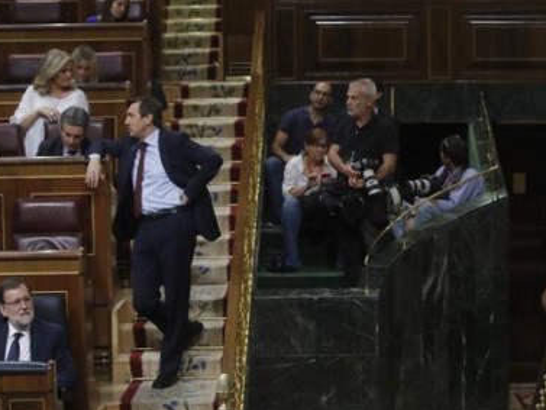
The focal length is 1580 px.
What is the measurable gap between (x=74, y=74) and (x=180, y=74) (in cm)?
216

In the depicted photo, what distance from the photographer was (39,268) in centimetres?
604

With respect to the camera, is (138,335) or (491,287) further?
(491,287)

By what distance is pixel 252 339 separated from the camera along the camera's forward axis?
290 inches

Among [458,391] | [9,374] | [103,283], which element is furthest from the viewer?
[458,391]

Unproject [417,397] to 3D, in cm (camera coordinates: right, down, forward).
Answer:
(74, 99, 805)

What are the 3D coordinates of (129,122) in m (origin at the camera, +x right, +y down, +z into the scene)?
(-0.59, -0.34, 6.58)

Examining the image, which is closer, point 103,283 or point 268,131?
point 103,283

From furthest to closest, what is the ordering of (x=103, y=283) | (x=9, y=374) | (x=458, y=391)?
(x=458, y=391), (x=103, y=283), (x=9, y=374)

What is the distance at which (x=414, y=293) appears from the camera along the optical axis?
802cm

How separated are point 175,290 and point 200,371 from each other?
484mm

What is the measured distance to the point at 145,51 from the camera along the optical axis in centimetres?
890

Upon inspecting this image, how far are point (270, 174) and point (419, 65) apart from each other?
6.78ft

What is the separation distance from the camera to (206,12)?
1086 centimetres

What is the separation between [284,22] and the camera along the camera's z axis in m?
10.0

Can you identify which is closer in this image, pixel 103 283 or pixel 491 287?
pixel 103 283

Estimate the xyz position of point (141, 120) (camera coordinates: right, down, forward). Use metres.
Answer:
(-0.54, -0.35, 6.56)

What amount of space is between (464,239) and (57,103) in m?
2.27

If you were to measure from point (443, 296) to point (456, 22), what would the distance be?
8.16ft

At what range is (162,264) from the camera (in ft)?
21.5

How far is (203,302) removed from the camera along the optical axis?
284 inches

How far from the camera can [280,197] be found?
8364mm

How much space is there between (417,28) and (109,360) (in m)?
4.13
